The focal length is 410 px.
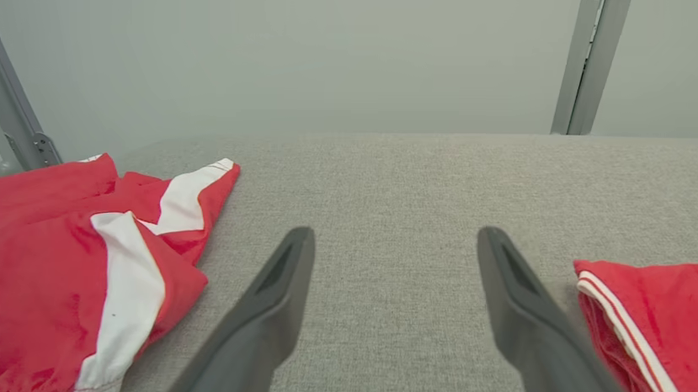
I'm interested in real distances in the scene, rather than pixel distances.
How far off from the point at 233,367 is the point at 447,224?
0.241 metres

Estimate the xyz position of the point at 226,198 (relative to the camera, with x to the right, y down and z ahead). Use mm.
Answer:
(-99, 3, 345)

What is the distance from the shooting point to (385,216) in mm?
305

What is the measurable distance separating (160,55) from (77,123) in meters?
0.241

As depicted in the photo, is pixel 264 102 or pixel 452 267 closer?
pixel 452 267

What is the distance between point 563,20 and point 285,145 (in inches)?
19.56

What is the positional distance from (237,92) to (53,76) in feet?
1.106

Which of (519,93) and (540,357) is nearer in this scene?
(540,357)

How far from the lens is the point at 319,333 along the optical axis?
0.725 ft

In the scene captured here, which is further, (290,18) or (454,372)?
(290,18)

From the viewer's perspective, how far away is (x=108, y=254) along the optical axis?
0.237 metres

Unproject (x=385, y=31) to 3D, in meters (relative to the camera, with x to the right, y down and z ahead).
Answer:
(0.060, -0.265, 0.669)

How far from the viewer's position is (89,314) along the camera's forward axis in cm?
21.1

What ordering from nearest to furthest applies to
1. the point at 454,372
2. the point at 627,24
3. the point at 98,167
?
the point at 454,372 → the point at 98,167 → the point at 627,24

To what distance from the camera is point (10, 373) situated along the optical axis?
0.188m

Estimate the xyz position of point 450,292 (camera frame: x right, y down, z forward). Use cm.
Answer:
(6.0, 5.7, 23.7)

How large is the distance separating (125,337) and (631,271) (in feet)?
0.851

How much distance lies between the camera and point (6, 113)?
0.795 m

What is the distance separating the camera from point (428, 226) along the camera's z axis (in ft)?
0.954

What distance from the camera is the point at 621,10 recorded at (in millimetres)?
607

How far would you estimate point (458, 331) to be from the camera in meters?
0.215

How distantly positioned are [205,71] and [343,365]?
0.658 m

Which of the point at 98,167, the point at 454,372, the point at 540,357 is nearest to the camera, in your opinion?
the point at 540,357
